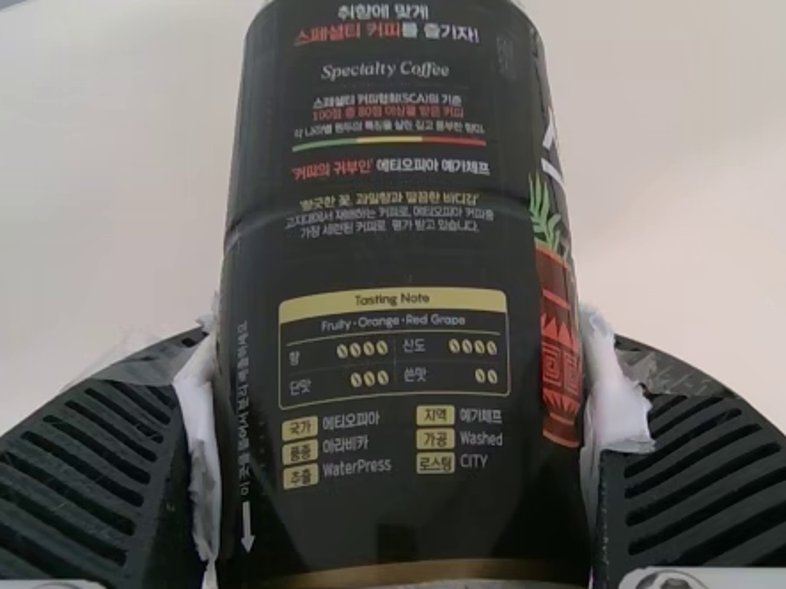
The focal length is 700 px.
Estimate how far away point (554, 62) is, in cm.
28.6
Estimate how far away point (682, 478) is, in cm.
8.4
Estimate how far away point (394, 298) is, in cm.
9.5
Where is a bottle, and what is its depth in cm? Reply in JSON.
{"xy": [401, 389], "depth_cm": 9.2}
